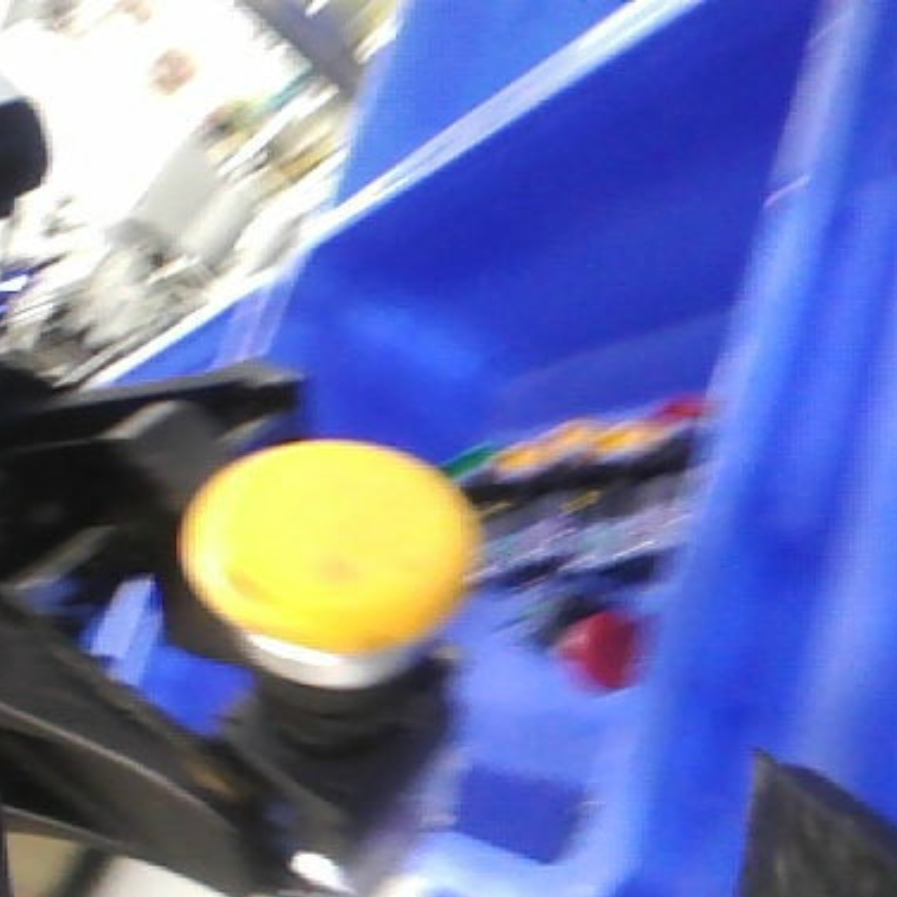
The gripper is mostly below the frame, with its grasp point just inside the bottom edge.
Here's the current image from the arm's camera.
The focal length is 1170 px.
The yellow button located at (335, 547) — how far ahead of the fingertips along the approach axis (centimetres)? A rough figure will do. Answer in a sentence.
The approach-axis offset between the TCP and the yellow button located at (335, 547) is 5cm.
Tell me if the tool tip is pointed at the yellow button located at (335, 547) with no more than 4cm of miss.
yes
